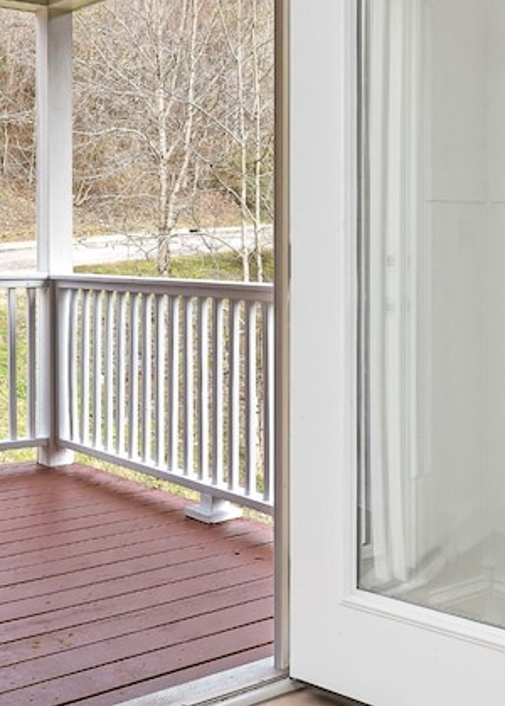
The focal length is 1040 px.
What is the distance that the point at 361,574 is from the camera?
8.51ft

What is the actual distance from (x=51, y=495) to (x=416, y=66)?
3.09m

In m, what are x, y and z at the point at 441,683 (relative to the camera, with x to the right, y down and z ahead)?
(0.42, 0.72, 2.41)

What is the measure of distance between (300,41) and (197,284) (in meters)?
2.01

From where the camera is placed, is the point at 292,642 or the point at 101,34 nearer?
the point at 292,642

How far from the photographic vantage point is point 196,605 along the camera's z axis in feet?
11.4

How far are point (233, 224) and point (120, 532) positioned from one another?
237 cm

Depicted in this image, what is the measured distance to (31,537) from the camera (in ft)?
13.9

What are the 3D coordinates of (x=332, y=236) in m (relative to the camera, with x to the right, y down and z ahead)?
(0.20, -0.29, 2.55)

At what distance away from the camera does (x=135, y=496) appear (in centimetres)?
489

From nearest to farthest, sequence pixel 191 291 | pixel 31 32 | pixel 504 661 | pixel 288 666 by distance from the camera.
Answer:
pixel 504 661
pixel 288 666
pixel 191 291
pixel 31 32

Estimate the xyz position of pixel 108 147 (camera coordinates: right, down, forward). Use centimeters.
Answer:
(-89, -127, 631)

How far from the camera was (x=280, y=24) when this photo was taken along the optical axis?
265cm

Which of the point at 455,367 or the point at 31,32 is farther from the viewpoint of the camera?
the point at 31,32

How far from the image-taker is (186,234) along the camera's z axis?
247 inches

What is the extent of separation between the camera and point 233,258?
20.3 ft

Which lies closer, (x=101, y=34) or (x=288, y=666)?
(x=288, y=666)

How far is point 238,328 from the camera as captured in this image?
4326 mm

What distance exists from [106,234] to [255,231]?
0.99m

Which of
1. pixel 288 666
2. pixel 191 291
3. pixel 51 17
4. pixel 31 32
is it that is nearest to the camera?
pixel 288 666

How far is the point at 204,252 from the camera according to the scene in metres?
6.26

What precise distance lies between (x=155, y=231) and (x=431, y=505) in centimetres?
406

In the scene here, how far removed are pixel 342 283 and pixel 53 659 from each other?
1.38 meters
